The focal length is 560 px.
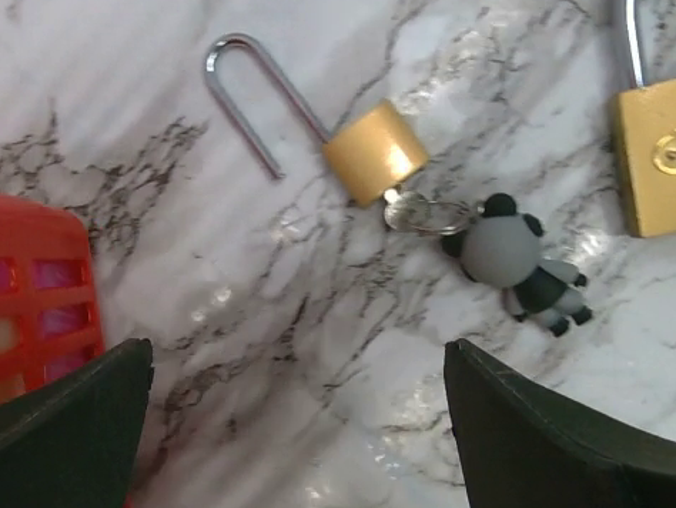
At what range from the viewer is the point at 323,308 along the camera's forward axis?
0.211 metres

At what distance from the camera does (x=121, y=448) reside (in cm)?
12.3

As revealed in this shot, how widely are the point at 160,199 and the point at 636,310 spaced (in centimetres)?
18.3

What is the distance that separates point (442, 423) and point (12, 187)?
18.8cm

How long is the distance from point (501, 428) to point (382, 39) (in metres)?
0.149

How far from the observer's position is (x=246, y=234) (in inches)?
8.24

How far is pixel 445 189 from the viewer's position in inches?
8.16

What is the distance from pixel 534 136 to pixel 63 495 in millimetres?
184

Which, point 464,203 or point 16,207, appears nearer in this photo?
point 16,207

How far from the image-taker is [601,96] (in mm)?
204

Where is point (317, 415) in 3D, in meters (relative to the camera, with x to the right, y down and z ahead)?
(-0.008, 0.063, 0.214)

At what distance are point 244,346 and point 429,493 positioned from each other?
0.306 ft

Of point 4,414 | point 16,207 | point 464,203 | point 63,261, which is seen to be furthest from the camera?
point 464,203

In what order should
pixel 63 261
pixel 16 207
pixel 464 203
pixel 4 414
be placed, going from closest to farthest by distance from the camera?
pixel 4 414 < pixel 16 207 < pixel 63 261 < pixel 464 203

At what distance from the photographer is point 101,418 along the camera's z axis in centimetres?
11.3

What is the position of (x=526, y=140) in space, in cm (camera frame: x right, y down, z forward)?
(6.8, -4.1, 20.6)

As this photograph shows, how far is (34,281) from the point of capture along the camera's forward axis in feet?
0.543

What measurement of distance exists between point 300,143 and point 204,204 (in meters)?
0.042

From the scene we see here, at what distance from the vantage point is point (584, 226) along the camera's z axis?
8.18 inches

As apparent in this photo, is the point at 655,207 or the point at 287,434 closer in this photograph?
the point at 655,207

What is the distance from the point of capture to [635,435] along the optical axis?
84 millimetres

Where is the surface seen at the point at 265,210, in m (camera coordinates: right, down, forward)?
(-0.027, -0.016, 0.208)

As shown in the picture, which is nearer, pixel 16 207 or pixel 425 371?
pixel 16 207
